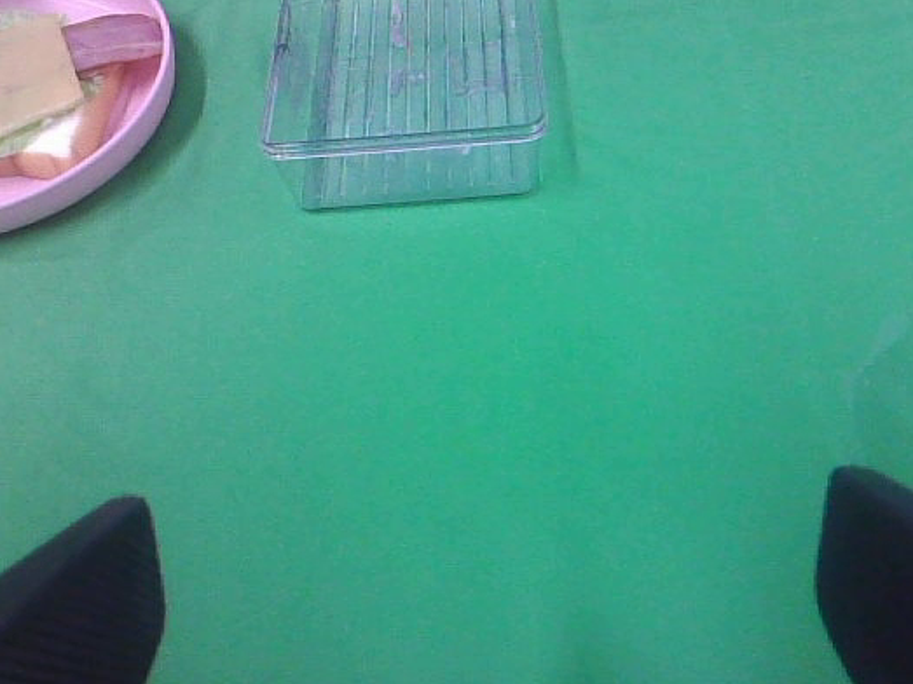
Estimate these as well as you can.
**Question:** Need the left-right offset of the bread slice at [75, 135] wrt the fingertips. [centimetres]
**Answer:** It comes to 19.7 centimetres left.

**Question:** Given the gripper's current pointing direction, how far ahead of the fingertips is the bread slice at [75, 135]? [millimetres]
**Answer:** The bread slice at [75, 135] is 359 millimetres ahead.

